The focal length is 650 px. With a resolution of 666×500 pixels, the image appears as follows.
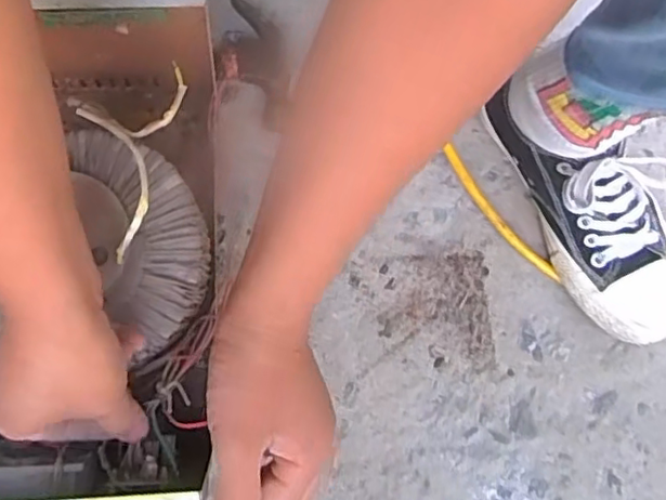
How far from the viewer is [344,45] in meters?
0.27

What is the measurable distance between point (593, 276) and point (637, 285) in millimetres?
33

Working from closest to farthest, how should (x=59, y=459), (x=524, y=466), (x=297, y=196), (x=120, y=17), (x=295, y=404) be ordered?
(x=297, y=196), (x=295, y=404), (x=59, y=459), (x=120, y=17), (x=524, y=466)

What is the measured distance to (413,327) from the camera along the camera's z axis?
552 mm

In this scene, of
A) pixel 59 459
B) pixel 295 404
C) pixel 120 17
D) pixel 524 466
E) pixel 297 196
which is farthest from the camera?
pixel 524 466

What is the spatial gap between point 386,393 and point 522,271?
153mm

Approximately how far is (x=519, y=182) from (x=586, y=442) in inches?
8.27

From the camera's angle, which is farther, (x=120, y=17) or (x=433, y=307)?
(x=433, y=307)

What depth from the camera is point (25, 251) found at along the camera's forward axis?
10.81 inches

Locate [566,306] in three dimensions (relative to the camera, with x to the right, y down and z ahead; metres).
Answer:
(0.191, 0.044, 0.570)

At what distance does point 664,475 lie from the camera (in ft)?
1.81

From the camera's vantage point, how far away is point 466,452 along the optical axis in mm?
543

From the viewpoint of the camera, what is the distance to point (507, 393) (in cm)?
55.5

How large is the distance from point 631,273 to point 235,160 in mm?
327

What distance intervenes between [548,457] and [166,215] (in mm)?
351

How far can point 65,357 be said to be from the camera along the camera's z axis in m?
0.31

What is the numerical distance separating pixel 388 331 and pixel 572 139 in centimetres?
20.5

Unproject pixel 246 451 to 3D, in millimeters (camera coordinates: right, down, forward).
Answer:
(-43, 96, 328)

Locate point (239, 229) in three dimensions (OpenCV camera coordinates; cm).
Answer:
(-7.9, -1.8, 54.4)

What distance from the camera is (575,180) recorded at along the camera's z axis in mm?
493

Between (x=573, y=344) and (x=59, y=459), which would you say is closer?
(x=59, y=459)

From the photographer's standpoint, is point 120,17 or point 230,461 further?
point 120,17

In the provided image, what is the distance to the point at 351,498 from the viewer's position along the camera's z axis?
1.726 feet
